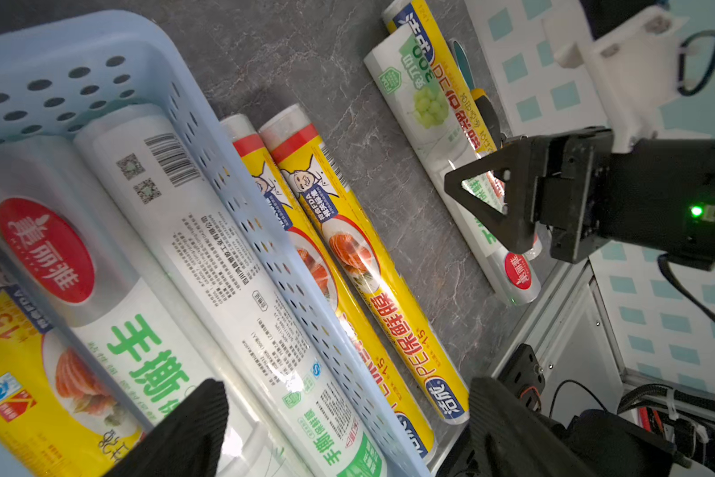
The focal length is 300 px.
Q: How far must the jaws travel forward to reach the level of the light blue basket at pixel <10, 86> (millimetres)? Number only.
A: 61
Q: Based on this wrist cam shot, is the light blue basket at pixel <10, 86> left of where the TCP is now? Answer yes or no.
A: yes
